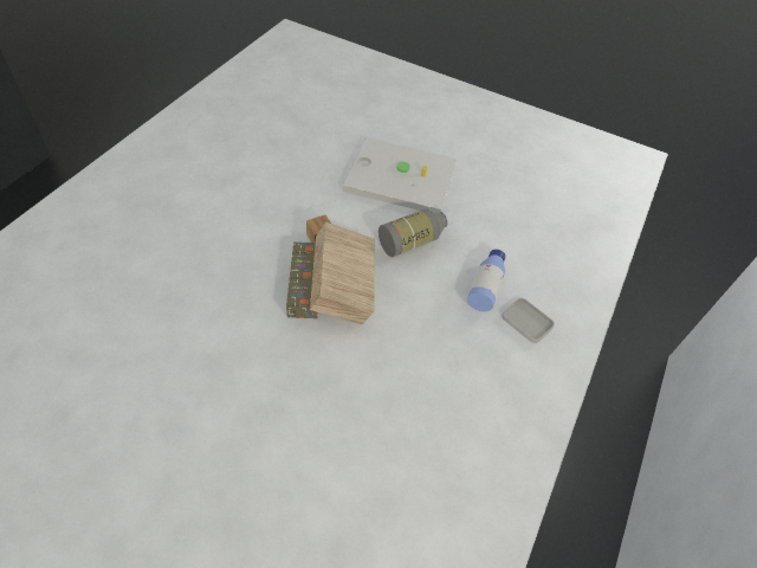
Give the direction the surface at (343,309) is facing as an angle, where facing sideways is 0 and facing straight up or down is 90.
1°.
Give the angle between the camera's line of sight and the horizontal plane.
52°.
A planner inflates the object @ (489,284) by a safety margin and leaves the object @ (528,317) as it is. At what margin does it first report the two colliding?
2 cm.
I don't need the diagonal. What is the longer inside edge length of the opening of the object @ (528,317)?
7 cm.
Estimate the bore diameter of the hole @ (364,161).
3 cm.
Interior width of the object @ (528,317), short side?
5 cm.
